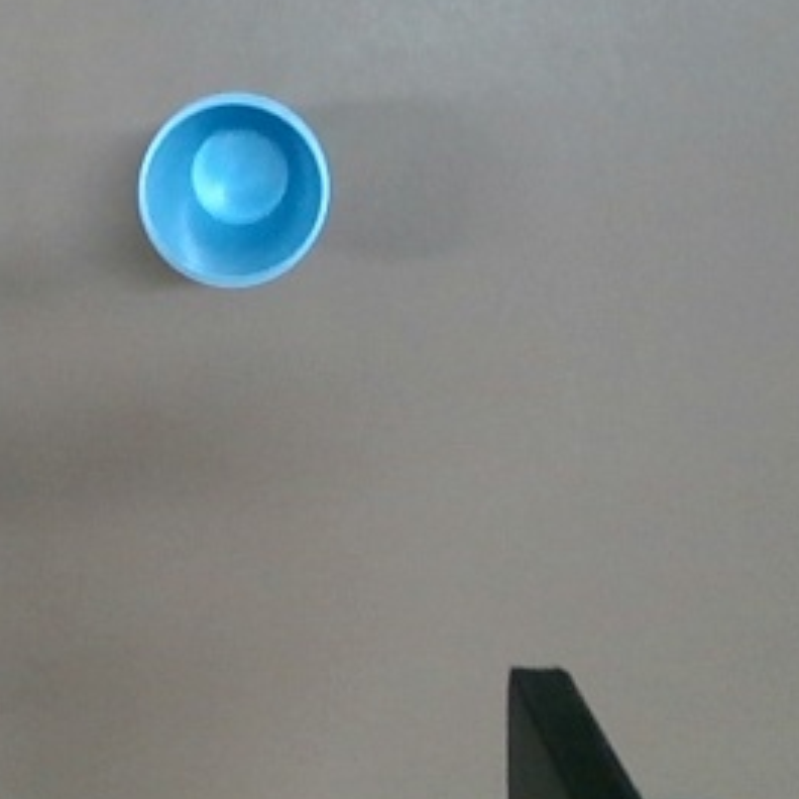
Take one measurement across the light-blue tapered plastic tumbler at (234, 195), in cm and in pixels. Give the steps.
Real size ≈ 9.0 cm
Endpoints: (234, 95), (234, 286)
Apparent size = 286 − 95 = 191 px
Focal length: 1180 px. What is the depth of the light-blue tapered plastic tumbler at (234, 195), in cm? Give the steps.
Distance from the camera = focal length × real size / apparent size = 1180 × 9.0 / 191 = 55.6 cm
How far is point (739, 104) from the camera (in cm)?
57.0
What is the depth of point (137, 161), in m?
0.587
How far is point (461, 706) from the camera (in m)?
0.625
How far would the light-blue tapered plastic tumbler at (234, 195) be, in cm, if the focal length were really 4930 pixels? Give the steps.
Distance from the camera = focal length × real size / apparent size = 4930 × 9.0 / 191 = 232.3 cm
